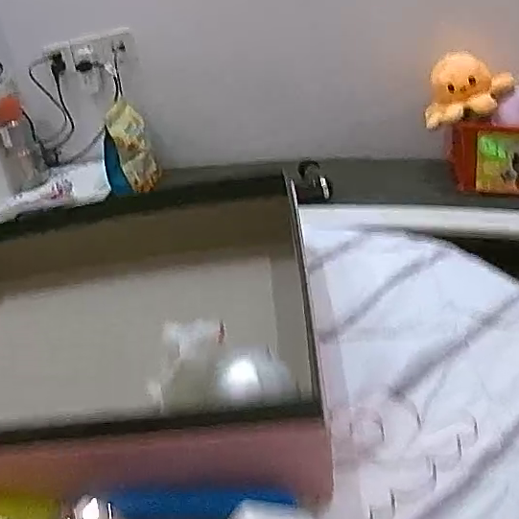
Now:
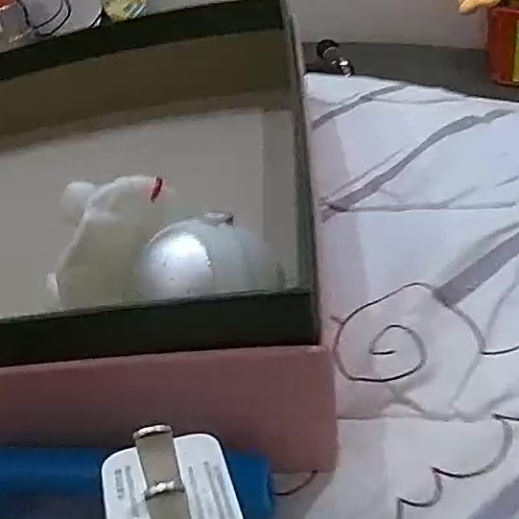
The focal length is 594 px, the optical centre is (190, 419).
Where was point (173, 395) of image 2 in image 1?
[232, 458]
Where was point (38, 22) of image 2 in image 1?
[44, 138]
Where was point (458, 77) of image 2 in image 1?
[426, 188]
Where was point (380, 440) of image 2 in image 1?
[356, 479]
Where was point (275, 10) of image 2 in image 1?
[281, 184]
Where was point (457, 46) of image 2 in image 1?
[425, 158]
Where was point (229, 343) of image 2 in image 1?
[275, 424]
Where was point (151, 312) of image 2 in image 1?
[236, 408]
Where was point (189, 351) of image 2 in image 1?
[254, 429]
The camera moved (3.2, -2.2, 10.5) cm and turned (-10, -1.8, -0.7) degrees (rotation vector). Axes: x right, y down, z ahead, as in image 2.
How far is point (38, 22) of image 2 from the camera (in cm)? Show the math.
In image 1: (44, 138)
Lens distortion: too large to triangulate
Depth ~ 121.2 cm
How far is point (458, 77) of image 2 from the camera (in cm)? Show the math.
In image 1: (426, 188)
Lens distortion: too large to triangulate
Depth ~ 90.2 cm
